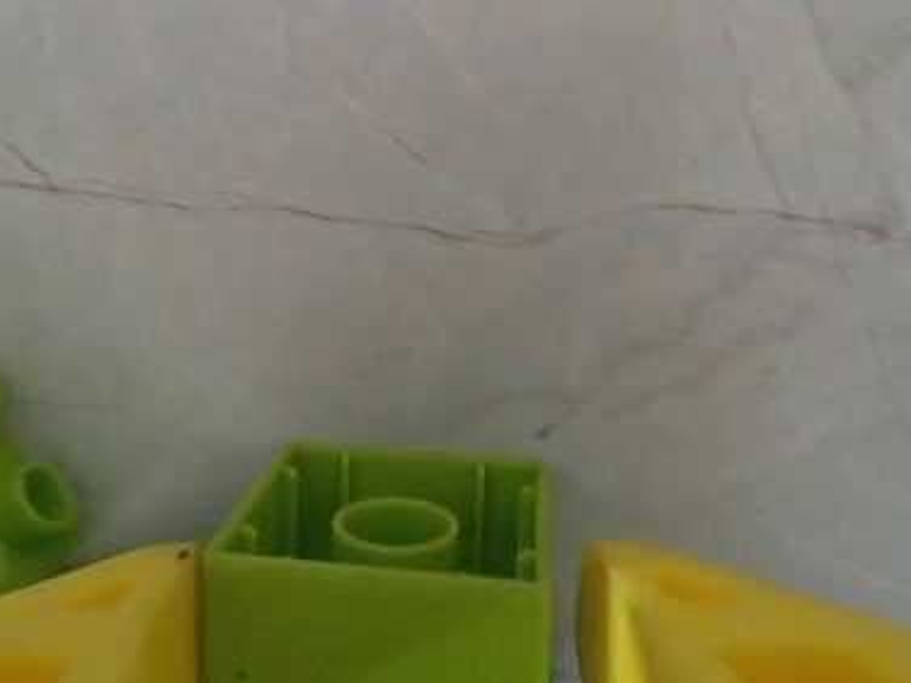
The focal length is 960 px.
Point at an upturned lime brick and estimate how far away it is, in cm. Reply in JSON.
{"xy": [379, 621], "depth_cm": 8.3}
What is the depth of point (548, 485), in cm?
10.2
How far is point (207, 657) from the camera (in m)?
0.087
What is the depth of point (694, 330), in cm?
10.7
